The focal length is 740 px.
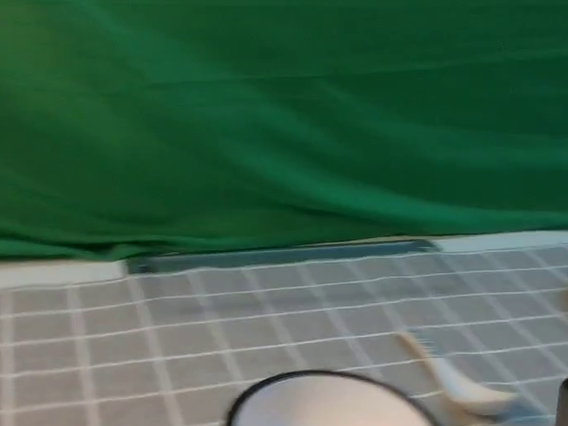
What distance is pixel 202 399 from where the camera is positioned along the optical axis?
47.8cm

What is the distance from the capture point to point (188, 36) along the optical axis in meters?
0.62

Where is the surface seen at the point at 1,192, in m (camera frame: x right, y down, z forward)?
(-0.226, -0.016, 0.616)

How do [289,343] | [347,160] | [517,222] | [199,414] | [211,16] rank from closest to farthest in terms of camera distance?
[199,414], [289,343], [211,16], [347,160], [517,222]

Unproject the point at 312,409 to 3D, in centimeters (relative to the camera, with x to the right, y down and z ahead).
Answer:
(1.6, 11.0, 41.5)

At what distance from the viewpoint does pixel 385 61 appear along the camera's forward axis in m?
0.67

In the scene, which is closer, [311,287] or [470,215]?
[311,287]

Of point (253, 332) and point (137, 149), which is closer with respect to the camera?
point (253, 332)

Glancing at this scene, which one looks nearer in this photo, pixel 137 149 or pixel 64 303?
pixel 64 303

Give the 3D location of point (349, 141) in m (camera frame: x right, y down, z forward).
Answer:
(0.060, -0.065, 0.686)

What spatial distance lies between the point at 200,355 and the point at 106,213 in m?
0.18

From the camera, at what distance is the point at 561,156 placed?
29.76 inches

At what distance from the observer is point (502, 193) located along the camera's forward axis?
0.75 m

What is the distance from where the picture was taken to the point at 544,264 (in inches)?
27.55

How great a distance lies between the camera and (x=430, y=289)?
63.6 cm

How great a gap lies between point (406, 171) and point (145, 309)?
28.5 centimetres

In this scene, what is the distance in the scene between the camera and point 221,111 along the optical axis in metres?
0.64

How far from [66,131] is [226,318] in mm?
200

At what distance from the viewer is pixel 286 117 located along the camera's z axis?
26.04 inches

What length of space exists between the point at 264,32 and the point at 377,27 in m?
0.10

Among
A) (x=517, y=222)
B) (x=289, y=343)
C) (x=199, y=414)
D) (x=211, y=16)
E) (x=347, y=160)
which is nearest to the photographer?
(x=199, y=414)

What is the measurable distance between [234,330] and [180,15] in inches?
10.04

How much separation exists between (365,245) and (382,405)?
0.31 metres
